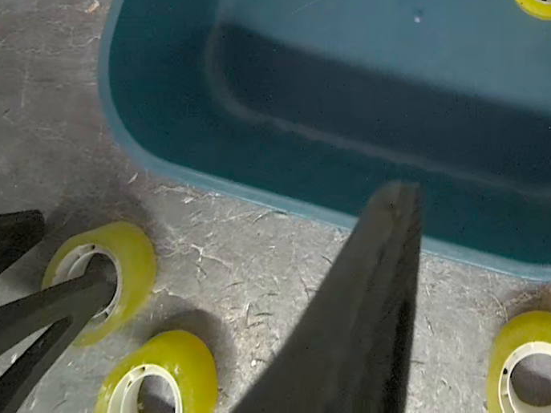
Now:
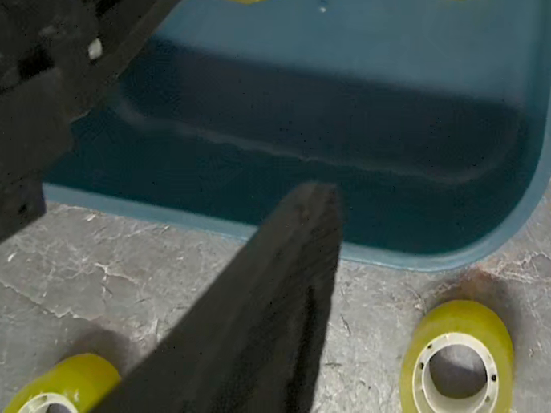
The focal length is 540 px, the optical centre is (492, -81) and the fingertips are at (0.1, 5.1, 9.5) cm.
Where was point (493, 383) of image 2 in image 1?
out of view
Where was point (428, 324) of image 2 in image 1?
[513, 331]
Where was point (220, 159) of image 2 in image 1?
[318, 154]
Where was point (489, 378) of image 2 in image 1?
out of view
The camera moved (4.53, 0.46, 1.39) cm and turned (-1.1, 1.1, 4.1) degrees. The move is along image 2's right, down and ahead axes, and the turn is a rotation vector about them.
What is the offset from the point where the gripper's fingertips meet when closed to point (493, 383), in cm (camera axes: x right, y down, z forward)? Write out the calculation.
In image 1: out of view, so can't triangulate
Estimated depth ≈ 22.7 cm
Right of the camera ≈ 0.0 cm
Down from the camera ≈ 18.2 cm
From the fingertips = (right, down, depth) − fingertips = (0.0, 18.2, 22.7) − (0.1, 5.1, 9.5) = (-0.1, 13.1, 13.2) cm
If I closed now, would that point be between the fingertips? no
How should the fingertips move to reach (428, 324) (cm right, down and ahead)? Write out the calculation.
In image 1: (513, 331)
Lens distortion: small
Corrected for the turn = (513, 331) rotated by (1.1, -1.1, -4.1) degrees = (531, 312)
Shift in x = 531 − 428 = 103 px
Pixels from centre = 531 − 492 = 39 px
Depth = (focal length × move right − pixels from centre × move ahead) / shift = (540 × 4.53 − 39 × 1.39) / 103 = (2446.2 − 54.21) / 103 = 2391.99 / 103 = 23.2 cm
Right of the camera ≈ -2.7 cm
Down from the camera ≈ 16.2 cm
From the fingertips = (right, down, depth) − fingertips = (-2.7, 16.2, 23.2) − (0.1, 5.1, 9.5) = (-2.8, 11.1, 13.7) cm
If I closed now, would that point be between the fingertips? no
